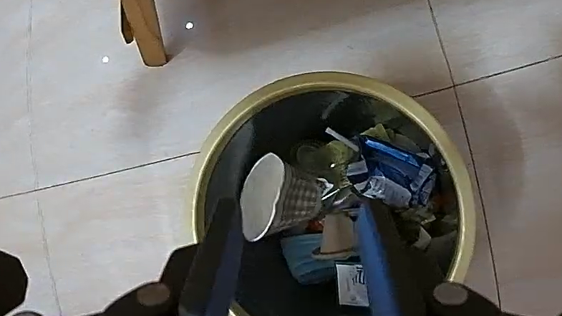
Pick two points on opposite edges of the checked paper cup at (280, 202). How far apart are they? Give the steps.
Real span: about 8.2 cm
Opposite edges: (263, 156), (290, 228)
Span in the image = sqrt((290 - 263)^2 + (228 - 156)^2) = 77 px
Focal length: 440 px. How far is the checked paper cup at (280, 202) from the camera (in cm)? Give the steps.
Distance = focal length * real span / span in the image = 440 * 8.2 / 77 = 46.9 cm
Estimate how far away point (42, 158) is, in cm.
75.5
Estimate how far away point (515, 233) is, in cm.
50.0
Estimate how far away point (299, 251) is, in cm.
47.5
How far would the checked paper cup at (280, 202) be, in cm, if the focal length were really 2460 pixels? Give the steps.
Distance = focal length * real span / span in the image = 2460 * 8.2 / 77 = 262.0 cm
